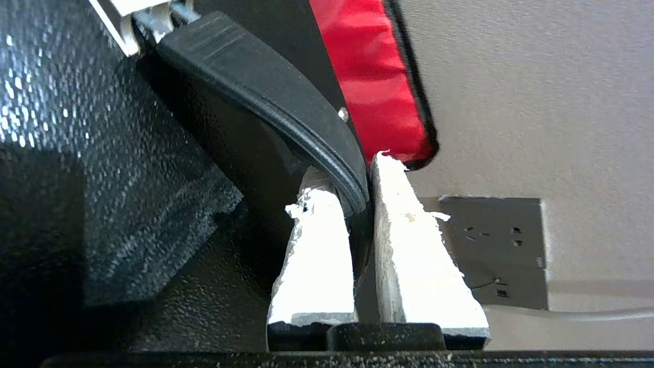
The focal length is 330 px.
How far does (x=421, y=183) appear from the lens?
0.344m

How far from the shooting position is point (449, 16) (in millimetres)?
235

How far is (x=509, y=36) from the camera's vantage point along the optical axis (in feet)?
0.741

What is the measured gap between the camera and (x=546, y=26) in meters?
0.213

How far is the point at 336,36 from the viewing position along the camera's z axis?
247 mm

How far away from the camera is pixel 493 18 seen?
0.734 ft

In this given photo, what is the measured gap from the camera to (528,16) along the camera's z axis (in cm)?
21.4
